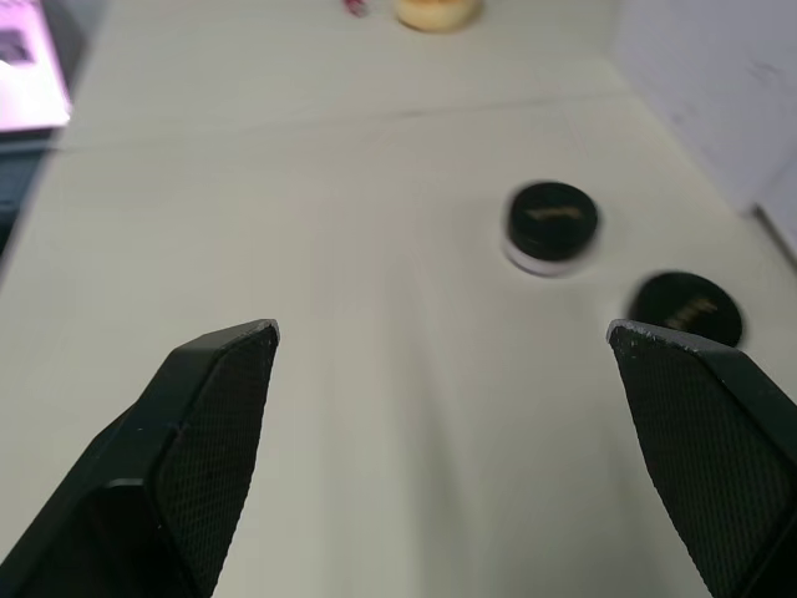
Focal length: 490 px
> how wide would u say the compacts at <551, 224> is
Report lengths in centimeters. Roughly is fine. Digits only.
5
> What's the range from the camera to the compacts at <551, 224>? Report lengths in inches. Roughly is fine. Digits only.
10
